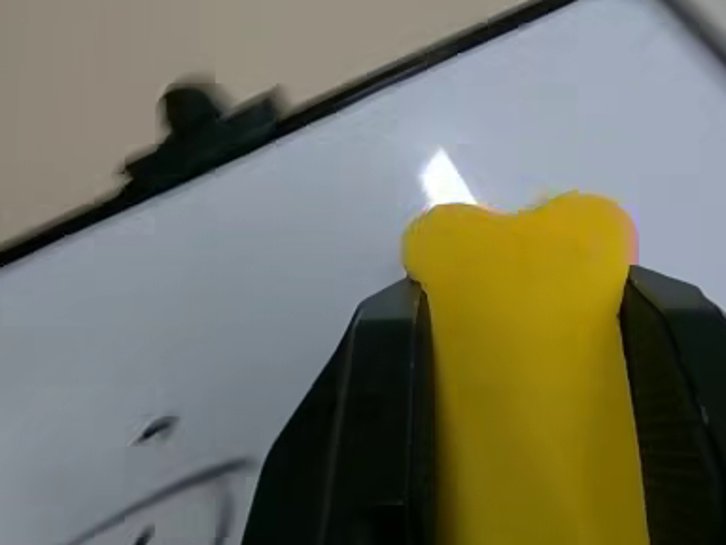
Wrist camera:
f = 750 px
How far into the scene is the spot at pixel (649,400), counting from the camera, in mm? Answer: 80 millimeters or so.
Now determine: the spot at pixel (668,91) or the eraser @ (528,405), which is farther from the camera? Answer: The spot at pixel (668,91) is farther.
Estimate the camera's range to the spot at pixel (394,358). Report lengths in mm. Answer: Close to 81 millimeters.
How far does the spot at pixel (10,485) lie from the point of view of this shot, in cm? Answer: That's 12.6 centimeters.
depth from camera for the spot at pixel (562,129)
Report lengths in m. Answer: Estimated at 0.132 meters.
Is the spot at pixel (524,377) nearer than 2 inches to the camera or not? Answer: no
